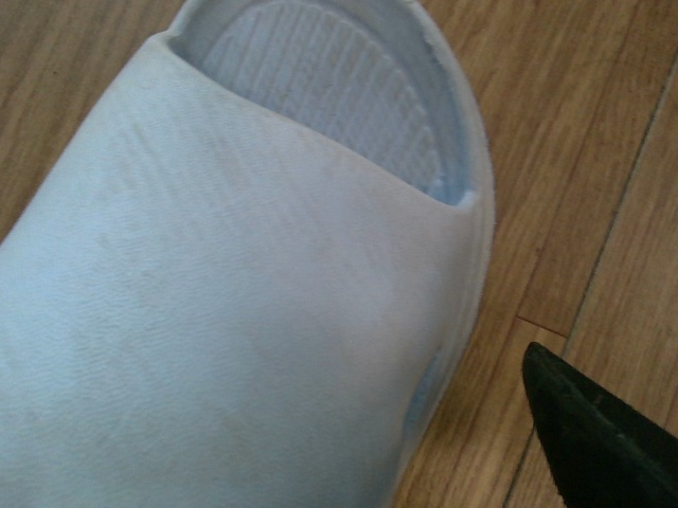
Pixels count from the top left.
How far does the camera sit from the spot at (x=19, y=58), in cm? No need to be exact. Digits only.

12

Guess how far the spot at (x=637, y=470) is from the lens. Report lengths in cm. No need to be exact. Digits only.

7

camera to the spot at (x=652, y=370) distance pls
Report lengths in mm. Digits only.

122

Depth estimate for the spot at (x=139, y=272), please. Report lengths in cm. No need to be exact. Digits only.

6

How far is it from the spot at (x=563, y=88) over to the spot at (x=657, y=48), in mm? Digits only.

34

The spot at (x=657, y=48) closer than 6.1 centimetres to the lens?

no

